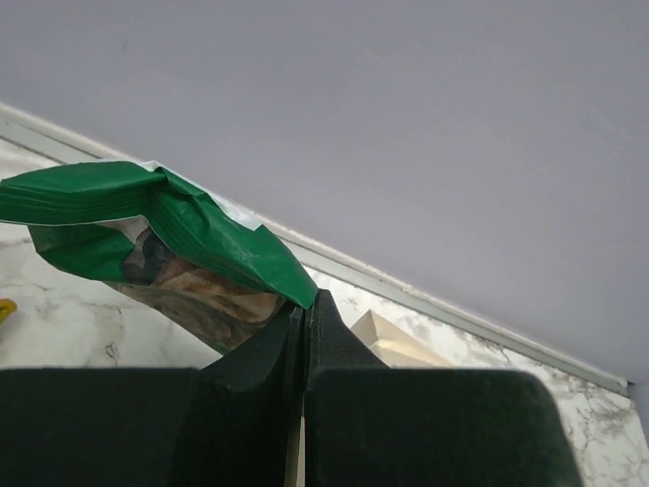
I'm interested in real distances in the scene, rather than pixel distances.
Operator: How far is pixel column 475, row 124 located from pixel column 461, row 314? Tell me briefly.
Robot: ~32.9 cm
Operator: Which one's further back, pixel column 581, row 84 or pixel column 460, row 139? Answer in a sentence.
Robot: Pixel column 460, row 139 is more distant.
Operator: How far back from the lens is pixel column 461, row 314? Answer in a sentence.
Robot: I'd say 59.0 cm.
